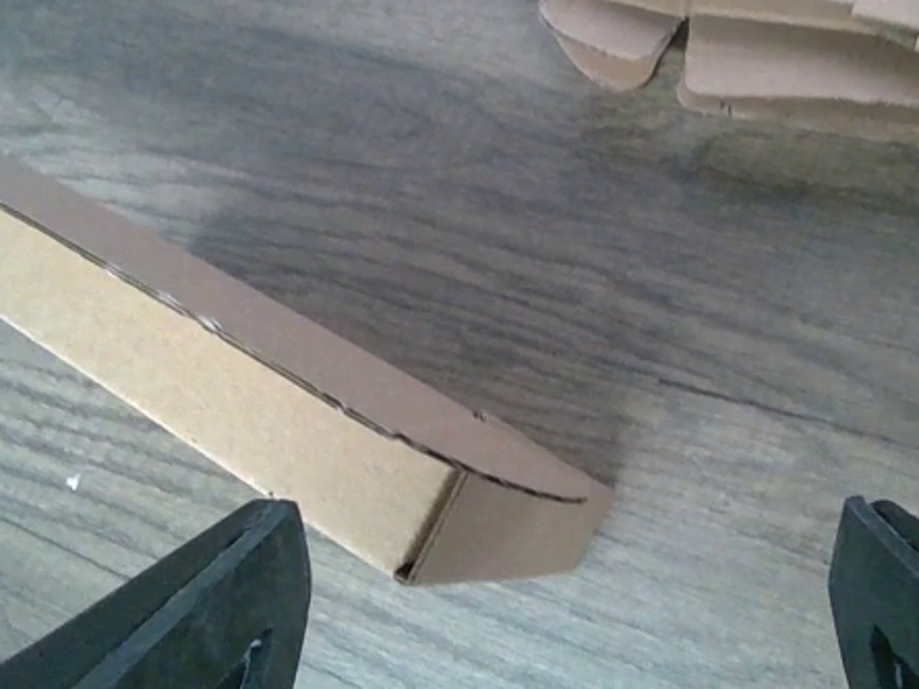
> The cardboard strip near (286,404), relative to the gripper: left side or right side?
[A] left
[B] right
A
> If the end effector travels 3 cm straight along where it's pointed, does it stop short of the cardboard strip near (286,404)?
[A] Yes
[B] No
A
